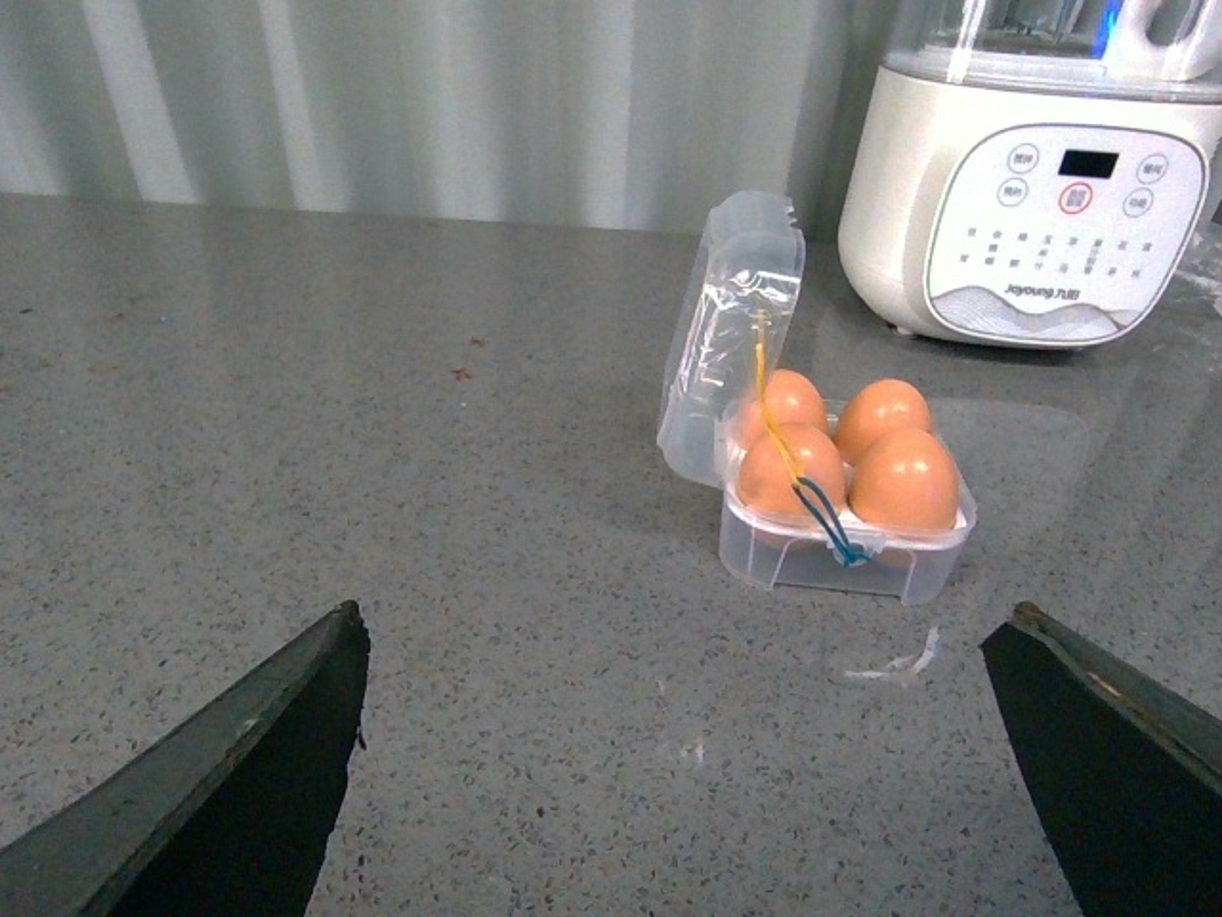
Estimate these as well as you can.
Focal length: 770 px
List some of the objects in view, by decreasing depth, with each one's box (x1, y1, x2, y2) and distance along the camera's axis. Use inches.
1. white blender: [838, 0, 1222, 348], 17.7 in
2. brown egg: [733, 369, 829, 445], 13.1 in
3. brown egg: [834, 378, 934, 466], 13.1 in
4. brown egg: [737, 424, 846, 520], 11.8 in
5. brown egg: [850, 428, 959, 531], 11.5 in
6. clear plastic egg carton: [659, 191, 976, 606], 10.9 in

